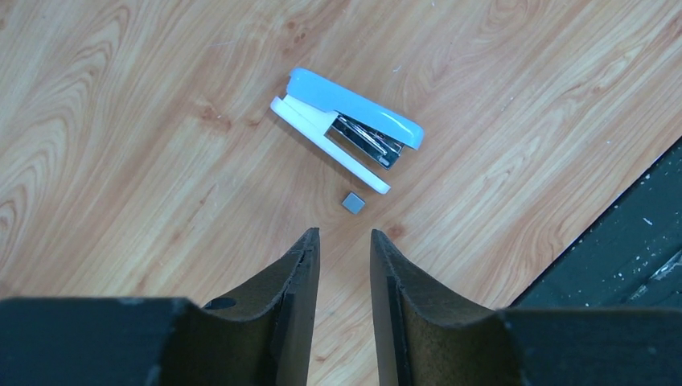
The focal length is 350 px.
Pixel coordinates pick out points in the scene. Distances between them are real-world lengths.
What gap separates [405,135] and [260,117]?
4.45 inches

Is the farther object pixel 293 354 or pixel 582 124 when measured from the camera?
pixel 582 124

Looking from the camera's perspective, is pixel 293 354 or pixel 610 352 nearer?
pixel 610 352

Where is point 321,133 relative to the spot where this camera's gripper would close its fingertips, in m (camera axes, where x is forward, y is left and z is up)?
(0.094, 0.017, 0.062)

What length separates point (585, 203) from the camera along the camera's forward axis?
0.28 m

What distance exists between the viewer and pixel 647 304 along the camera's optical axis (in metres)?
0.28

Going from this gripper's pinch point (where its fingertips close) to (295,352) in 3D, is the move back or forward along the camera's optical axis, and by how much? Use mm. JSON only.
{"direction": "back", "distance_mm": 74}

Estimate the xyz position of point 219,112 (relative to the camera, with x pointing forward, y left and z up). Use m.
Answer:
(0.269, 0.099, 0.065)

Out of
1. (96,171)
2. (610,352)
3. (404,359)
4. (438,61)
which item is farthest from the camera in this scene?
(96,171)

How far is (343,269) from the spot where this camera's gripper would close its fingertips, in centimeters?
14.6

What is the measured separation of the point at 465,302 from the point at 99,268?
32.5 centimetres

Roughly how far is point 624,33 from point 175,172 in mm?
357

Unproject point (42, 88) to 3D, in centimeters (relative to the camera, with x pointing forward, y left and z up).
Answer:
(26.9, 23.8, 8.5)

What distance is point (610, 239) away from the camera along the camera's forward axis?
27.7 cm

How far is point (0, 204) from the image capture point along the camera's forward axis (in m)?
0.29

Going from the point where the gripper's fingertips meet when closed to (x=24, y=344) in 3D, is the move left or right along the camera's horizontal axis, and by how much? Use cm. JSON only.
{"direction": "left", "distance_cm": 2.8}

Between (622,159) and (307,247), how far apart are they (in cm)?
27.7

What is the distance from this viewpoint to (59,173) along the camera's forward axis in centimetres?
28.0

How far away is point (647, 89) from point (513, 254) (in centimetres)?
15.9

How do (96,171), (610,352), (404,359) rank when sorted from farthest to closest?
1. (96,171)
2. (404,359)
3. (610,352)

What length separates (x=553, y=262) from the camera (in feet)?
0.94

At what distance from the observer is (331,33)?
0.26 m

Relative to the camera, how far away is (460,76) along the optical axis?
10.27 inches

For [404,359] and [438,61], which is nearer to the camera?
[404,359]

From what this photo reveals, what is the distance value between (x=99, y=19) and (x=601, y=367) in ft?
1.13

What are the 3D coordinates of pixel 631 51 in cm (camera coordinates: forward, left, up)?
(25.5, -21.1, 10.8)

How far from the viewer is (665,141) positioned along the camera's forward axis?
0.869 ft
